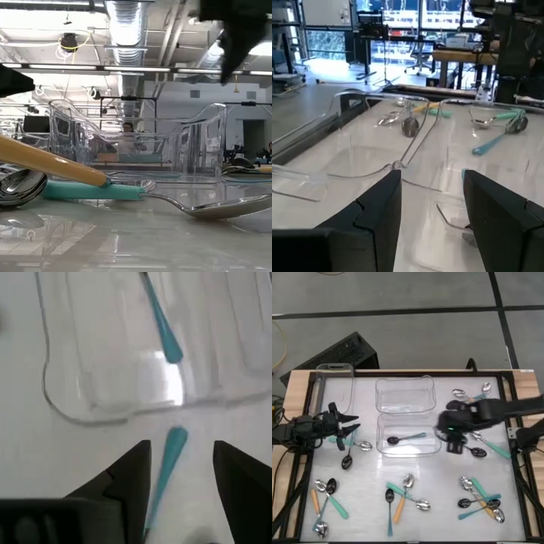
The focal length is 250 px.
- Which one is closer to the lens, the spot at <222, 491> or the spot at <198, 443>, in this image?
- The spot at <222, 491>
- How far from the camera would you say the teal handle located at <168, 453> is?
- 26.9 centimeters
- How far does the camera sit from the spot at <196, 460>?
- 27.0 centimeters
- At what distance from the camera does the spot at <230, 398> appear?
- 27.6 centimeters
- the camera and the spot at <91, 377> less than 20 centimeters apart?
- No
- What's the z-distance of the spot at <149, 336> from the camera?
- 27.5 centimeters
